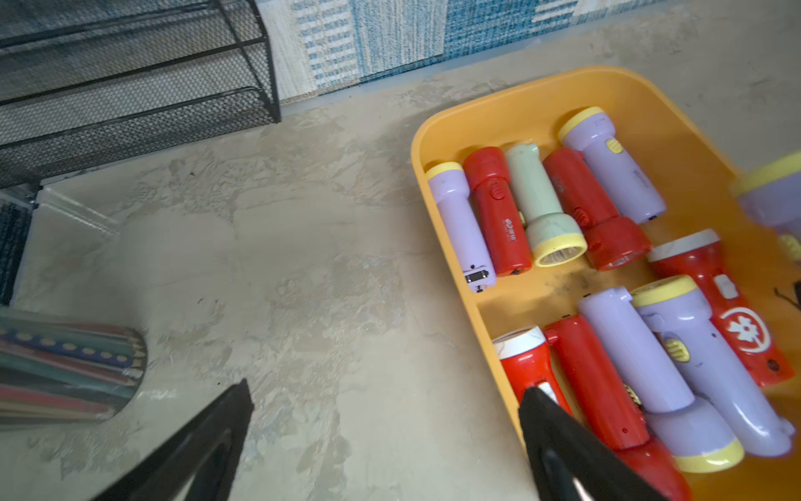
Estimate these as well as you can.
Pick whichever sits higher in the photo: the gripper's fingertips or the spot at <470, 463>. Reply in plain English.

The gripper's fingertips are higher in the photo.

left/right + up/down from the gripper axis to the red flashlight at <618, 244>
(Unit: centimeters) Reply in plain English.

Shift 20.2 cm to the right and 2.3 cm down.

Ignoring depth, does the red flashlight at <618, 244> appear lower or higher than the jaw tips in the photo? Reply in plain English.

The red flashlight at <618, 244> is higher in the photo.

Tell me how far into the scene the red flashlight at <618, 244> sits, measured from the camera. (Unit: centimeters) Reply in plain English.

24.5 cm, roughly.

